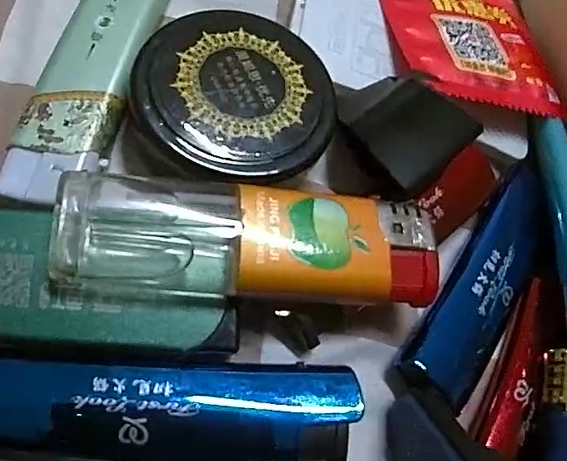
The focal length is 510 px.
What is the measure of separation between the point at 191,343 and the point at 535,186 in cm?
11.5

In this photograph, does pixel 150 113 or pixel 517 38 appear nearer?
pixel 150 113

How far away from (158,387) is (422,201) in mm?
78

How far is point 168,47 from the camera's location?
11.2 cm

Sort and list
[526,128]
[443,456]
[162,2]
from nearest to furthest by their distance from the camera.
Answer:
1. [443,456]
2. [162,2]
3. [526,128]

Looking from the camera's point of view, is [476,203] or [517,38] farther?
[517,38]

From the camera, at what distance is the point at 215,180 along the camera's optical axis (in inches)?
4.22

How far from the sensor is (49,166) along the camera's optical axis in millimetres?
102

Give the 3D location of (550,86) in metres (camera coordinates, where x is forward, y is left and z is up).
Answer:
(0.152, -0.094, 0.048)

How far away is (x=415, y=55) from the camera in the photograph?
0.139 meters

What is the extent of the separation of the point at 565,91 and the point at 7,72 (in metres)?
0.172

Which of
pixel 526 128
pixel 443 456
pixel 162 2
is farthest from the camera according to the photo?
pixel 526 128

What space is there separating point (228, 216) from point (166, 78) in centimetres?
3.6

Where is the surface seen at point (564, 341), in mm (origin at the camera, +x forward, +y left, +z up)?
(130, -84, -30)

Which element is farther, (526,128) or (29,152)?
(526,128)

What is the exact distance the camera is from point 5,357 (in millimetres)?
88

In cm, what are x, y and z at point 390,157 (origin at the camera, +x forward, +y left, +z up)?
(11.9, -2.6, 1.7)

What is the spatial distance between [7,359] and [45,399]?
12 mm

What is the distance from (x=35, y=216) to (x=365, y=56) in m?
0.099

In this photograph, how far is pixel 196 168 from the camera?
10.6 centimetres

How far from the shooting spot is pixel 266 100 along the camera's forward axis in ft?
0.371

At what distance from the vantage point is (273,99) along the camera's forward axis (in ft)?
0.373

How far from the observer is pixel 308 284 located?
10.0 cm
